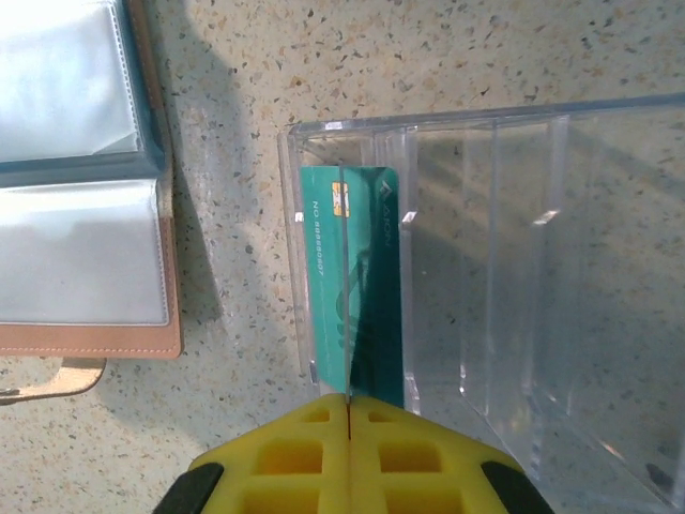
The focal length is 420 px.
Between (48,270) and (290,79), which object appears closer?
(290,79)

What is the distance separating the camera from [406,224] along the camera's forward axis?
15.9 centimetres

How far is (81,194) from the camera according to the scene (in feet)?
0.55

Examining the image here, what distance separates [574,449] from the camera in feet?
0.57

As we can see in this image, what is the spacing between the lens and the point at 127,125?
0.499 ft

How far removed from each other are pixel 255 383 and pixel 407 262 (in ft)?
0.30

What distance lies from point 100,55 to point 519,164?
15.5 cm

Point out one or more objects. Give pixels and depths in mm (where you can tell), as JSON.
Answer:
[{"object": "clear plastic box", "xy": [535, 269]}, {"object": "thin credit card", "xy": [343, 278]}, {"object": "teal credit card", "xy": [322, 269]}, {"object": "card holder", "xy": [97, 337], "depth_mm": 176}]

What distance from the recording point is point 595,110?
139mm

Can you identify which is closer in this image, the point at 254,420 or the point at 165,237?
the point at 165,237

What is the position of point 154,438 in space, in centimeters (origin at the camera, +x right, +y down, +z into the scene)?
(-9.7, 9.1, 21.4)

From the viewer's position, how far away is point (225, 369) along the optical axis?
0.637 feet

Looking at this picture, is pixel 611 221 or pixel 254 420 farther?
pixel 254 420

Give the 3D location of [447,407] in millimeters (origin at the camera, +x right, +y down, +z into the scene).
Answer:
(45, 63, 180)

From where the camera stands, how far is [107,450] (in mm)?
222

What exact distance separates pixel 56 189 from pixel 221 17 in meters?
0.10

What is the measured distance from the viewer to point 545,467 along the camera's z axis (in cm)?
18.0

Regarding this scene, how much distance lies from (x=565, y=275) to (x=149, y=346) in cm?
16.7
